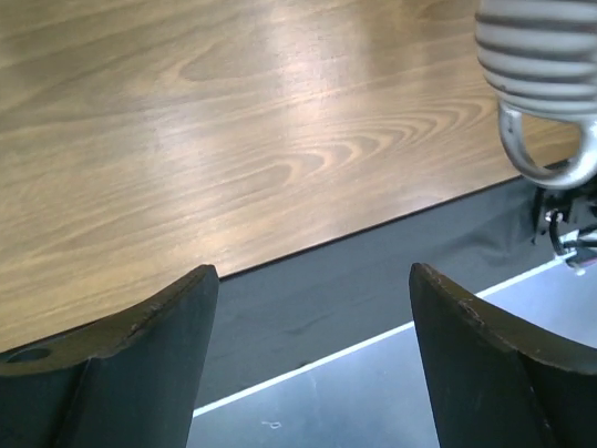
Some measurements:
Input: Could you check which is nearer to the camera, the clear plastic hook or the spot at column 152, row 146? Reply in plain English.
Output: I don't see a clear plastic hook.
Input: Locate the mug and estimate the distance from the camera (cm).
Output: column 557, row 32, 16.4 cm
